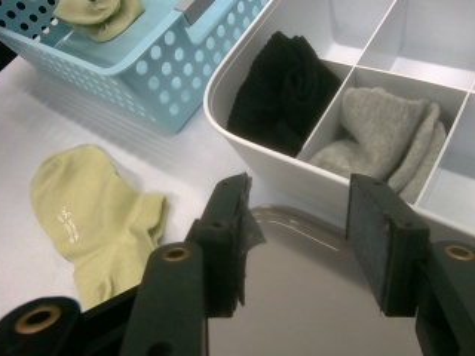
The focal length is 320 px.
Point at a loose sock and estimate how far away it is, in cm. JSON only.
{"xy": [82, 206], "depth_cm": 26.4}
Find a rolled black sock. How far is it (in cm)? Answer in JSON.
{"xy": [282, 85], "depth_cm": 18.2}
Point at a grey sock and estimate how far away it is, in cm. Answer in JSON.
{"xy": [382, 134], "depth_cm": 15.3}
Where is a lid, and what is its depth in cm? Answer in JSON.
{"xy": [305, 295], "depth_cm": 18.6}
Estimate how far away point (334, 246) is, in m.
0.192
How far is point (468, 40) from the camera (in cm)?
21.6
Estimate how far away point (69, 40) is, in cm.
40.0
